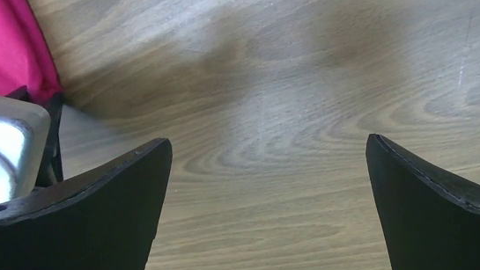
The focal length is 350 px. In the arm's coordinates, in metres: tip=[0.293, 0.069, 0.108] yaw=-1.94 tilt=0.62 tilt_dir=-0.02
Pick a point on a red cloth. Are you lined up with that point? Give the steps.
Red cloth: at (25, 62)
Going straight down, the gripper lands at: (303, 92)
Error right in the image ≈ -0.196 m
Error up in the image ≈ 0.019 m
Image right, in the arm's axes = (cos(yaw), sin(yaw)) = (cos(-1.94), sin(-1.94)) = (-0.361, -0.933)
Image up, in the arm's axes = (-sin(yaw), cos(yaw)) = (0.933, -0.361)
Move = error right * image right + error up * image up = -0.196 * (-0.361, -0.933) + 0.019 * (0.933, -0.361) = (0.088, 0.176) m
Target = tip + move = (0.293, 0.069) + (0.088, 0.176) = (0.381, 0.245) m
Distance to move = sqrt(0.088^2 + 0.176^2) = 0.197 m
Lined up (within 0.02 m)? 0.197 >= 0.02, so no
